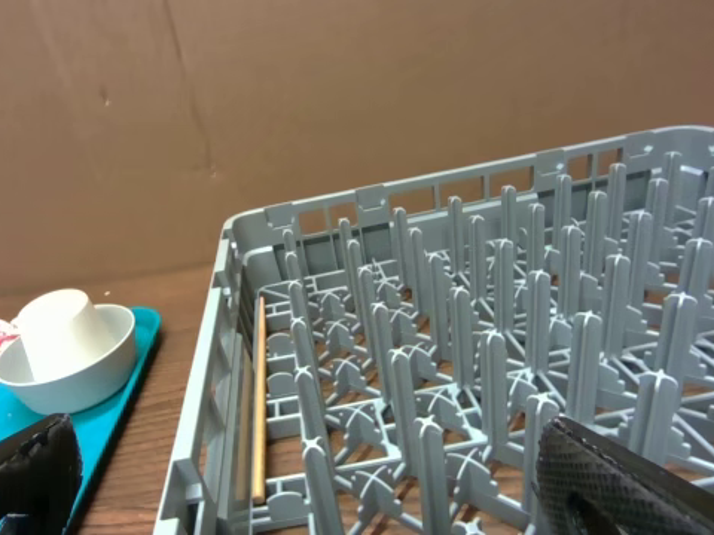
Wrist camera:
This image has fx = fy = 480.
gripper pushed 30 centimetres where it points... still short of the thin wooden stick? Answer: No
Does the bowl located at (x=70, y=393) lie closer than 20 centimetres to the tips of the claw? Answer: No
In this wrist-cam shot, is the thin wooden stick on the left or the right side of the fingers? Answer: Left
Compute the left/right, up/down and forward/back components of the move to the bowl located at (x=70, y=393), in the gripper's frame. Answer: 19.3 centimetres left, 18.5 centimetres down, 23.9 centimetres forward
